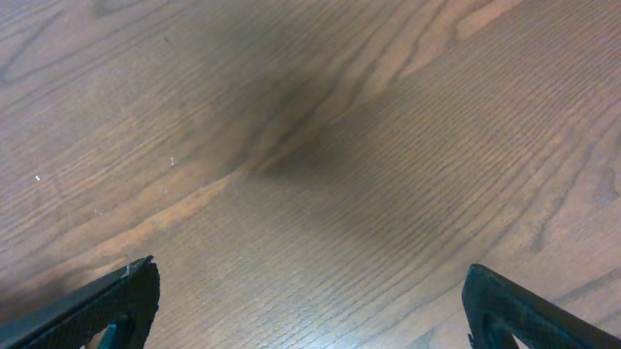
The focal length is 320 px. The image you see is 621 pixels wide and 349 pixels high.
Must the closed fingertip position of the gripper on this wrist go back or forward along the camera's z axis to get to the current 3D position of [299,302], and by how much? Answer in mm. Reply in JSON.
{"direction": "forward", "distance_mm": 158}

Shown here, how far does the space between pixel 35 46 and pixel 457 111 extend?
1.457 feet

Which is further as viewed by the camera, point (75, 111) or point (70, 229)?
point (75, 111)

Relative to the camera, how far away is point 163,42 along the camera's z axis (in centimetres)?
32.7

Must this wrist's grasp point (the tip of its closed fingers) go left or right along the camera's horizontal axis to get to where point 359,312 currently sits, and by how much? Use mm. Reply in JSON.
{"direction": "right", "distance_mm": 41}

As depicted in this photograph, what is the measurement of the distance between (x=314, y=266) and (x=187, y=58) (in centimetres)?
24.0

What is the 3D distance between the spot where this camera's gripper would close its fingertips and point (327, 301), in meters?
0.17

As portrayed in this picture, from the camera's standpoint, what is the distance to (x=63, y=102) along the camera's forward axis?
0.32 m

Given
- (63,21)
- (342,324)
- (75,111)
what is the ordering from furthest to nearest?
1. (63,21)
2. (75,111)
3. (342,324)

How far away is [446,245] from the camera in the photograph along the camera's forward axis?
252 mm

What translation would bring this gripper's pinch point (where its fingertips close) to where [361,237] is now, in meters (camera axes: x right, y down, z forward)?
(0.045, 0.019, 0.166)

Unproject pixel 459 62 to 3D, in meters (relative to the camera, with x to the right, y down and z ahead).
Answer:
(0.140, -0.102, 0.289)

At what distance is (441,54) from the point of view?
293 mm

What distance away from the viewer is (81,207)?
11.45 inches

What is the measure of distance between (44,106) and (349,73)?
1.032 feet

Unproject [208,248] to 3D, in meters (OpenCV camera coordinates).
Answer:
(-0.086, 0.065, 0.270)

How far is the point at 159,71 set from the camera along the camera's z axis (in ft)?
1.05

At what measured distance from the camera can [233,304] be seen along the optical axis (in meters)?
0.26

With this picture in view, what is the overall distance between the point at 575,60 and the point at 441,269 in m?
0.22

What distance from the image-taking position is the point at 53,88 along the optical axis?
32.6 cm

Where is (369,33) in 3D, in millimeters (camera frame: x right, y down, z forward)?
(60, -136, 306)

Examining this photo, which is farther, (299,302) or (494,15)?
(494,15)

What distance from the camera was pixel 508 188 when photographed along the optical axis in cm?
25.8

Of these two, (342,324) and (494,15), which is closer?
(342,324)

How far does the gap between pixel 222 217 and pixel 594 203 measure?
12.01 inches

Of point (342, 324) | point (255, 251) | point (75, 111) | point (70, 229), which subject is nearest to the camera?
point (342, 324)

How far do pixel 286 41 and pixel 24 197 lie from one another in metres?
0.29
